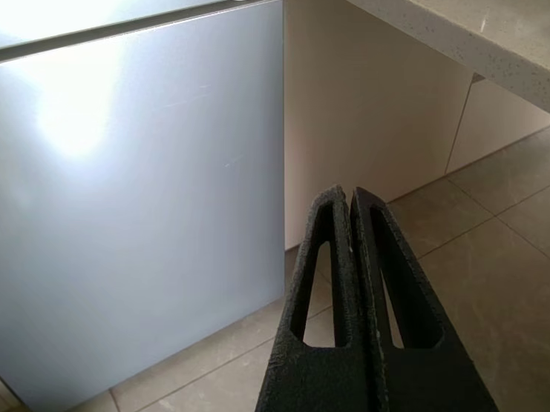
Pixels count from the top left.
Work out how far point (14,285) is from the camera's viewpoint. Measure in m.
0.802 m
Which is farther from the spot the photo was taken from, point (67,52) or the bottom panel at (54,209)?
the bottom panel at (54,209)
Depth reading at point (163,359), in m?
1.143 m
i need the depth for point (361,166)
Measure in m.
1.282 m
